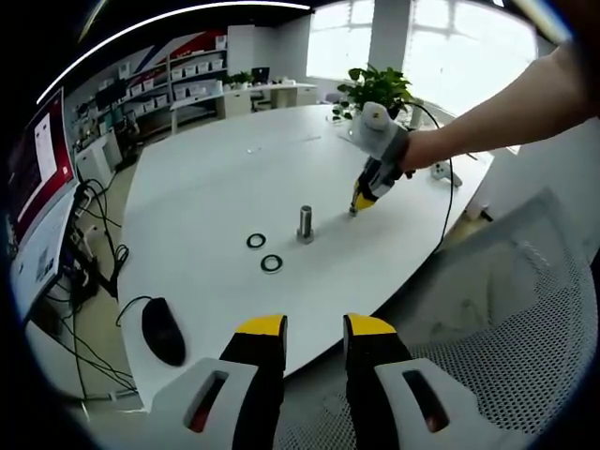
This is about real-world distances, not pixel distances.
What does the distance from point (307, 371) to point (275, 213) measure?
0.298 metres

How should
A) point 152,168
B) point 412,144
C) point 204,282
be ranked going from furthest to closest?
point 152,168 → point 204,282 → point 412,144

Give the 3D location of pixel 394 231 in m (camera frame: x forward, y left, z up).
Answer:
(0.384, -0.170, -0.005)

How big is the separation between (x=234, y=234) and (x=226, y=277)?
94 millimetres

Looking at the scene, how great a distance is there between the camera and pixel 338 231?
375 mm

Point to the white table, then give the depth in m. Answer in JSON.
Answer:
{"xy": [216, 178], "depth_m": 0.488}

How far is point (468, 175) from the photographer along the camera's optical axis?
65.9cm

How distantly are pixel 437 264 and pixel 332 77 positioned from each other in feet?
12.668

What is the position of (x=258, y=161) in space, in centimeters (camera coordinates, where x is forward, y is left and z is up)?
(55.9, 16.0, 20.1)

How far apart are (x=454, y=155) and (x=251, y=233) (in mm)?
375

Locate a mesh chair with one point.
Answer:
(506, 347)

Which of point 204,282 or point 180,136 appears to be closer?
point 204,282

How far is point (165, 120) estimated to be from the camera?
3.384 meters

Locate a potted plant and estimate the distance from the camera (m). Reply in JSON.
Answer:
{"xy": [375, 89], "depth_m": 0.781}

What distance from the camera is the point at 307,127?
816 mm

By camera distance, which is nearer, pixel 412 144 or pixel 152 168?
pixel 412 144

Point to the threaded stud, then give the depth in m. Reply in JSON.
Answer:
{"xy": [305, 224], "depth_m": 0.325}

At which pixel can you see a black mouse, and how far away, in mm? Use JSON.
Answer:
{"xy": [162, 330], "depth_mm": 193}

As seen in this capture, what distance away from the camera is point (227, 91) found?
2480 millimetres

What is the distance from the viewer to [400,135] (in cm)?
24.5

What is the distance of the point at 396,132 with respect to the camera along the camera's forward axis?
0.785 ft

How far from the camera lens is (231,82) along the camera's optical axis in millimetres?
2490
